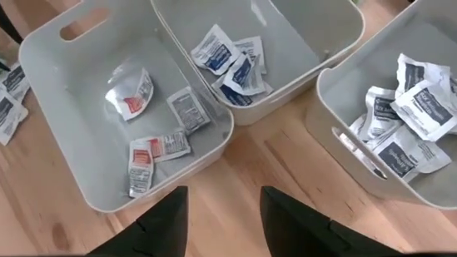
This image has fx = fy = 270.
camera depth of the grey bin at pixel x=424, y=33 ... 286 mm
camera depth of the white printed packet at pixel x=141, y=156 ... 294 mm
required lateral move for the grey bin at pixel x=424, y=33 ... right
